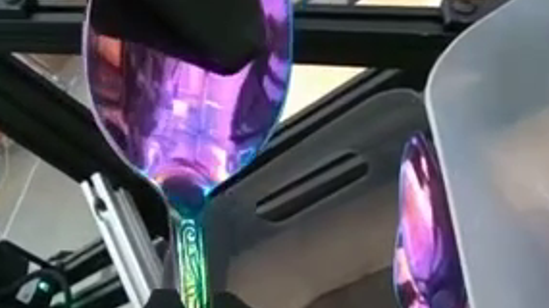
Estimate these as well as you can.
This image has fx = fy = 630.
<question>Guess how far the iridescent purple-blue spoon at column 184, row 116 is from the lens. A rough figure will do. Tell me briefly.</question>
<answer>Around 124 millimetres.</answer>
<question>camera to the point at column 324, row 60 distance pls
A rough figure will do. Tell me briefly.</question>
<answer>Roughly 286 millimetres.</answer>
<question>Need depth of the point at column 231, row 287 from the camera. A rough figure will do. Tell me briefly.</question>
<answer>I'd say 384 millimetres.</answer>
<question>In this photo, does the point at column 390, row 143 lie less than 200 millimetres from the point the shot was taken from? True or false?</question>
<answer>false</answer>
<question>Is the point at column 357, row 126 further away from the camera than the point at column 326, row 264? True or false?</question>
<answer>false</answer>
